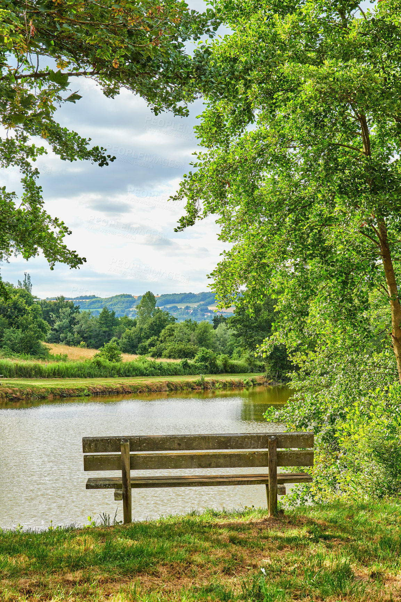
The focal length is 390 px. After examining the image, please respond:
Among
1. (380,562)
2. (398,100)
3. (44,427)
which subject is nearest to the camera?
(380,562)

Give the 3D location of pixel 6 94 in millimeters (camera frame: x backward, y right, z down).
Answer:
(-2986, -1480, -1576)

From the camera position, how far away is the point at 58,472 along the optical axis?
1242 cm

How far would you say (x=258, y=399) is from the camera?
33406 mm

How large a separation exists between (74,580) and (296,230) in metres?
6.21

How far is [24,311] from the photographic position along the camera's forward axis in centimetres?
5459

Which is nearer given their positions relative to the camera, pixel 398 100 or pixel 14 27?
pixel 14 27

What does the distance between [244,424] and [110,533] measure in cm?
1721

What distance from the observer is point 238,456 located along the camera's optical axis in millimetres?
4969

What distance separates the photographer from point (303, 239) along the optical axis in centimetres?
704

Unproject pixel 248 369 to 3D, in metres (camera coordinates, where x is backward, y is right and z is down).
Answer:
(-56.69, 7.02, 9.94)

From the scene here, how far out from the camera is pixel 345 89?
241 inches

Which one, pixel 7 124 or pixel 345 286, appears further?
pixel 345 286

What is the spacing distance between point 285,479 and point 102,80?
617 cm

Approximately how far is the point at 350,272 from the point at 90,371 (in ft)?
123

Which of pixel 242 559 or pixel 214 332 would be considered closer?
pixel 242 559

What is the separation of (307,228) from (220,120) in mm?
3195

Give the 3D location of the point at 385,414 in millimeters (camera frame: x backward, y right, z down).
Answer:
(-7527, 3551, 2174)

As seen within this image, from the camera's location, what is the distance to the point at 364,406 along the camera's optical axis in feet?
26.5

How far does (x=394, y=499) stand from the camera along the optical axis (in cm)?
646

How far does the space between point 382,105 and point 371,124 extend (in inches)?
86.2

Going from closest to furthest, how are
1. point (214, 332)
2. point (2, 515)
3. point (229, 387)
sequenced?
point (2, 515), point (229, 387), point (214, 332)

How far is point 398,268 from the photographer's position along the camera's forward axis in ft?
28.3
